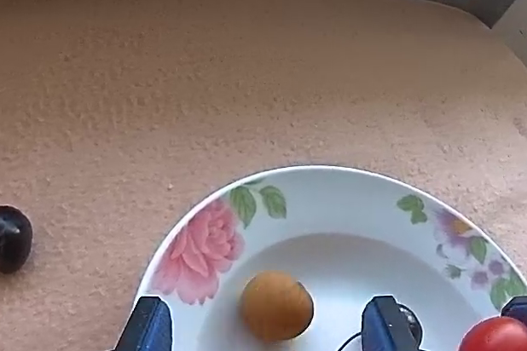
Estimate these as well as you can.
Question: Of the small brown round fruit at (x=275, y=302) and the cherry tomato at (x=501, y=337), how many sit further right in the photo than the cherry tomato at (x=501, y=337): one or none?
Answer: None

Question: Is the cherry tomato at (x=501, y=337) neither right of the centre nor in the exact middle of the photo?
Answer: No

